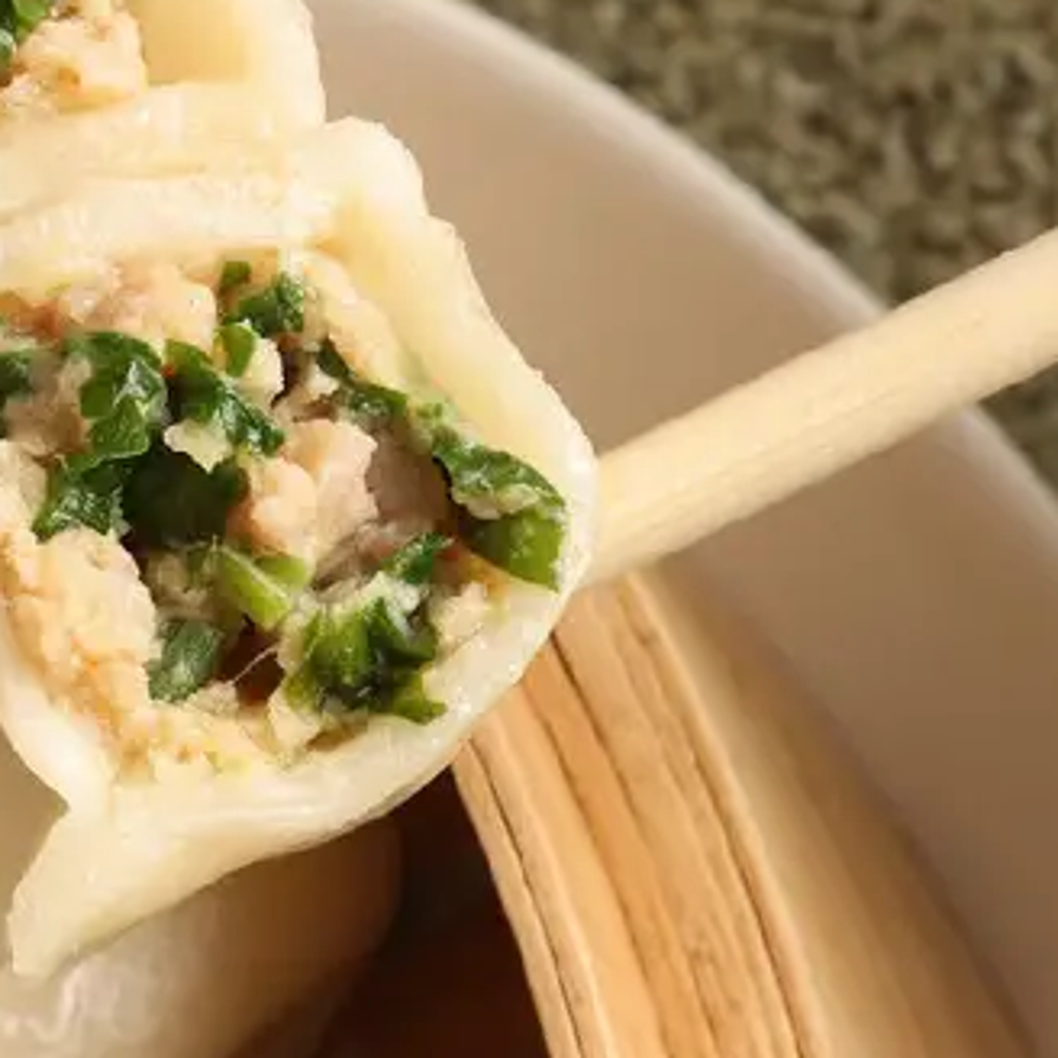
the green chive piece at (x=472, y=479) tip-to-tip length - 1.6 cm
